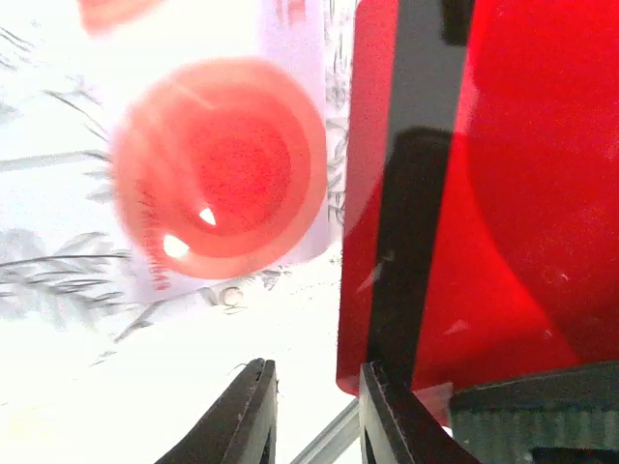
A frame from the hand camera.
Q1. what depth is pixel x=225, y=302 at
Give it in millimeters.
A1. Around 108 mm.

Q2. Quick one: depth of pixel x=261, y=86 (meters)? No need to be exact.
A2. Depth: 0.09 m.

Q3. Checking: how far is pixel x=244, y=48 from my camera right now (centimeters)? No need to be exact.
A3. Around 9 cm.

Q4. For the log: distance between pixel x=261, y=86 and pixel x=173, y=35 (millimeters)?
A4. ~21 mm

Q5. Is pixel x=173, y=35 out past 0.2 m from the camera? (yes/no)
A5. no

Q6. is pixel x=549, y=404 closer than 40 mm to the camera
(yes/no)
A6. no

